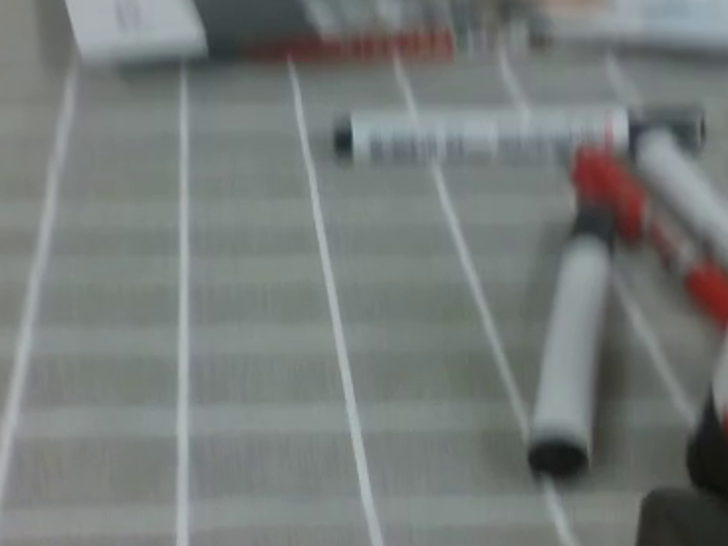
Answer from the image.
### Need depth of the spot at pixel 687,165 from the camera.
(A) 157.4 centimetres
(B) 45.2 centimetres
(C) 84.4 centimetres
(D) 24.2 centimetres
(B)

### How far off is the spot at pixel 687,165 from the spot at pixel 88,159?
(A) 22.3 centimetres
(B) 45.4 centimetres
(A)

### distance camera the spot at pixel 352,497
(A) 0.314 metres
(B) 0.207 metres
(A)

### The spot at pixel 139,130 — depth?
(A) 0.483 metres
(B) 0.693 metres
(A)

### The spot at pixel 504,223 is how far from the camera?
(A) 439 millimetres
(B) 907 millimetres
(A)

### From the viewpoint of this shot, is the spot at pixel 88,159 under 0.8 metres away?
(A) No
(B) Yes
(B)

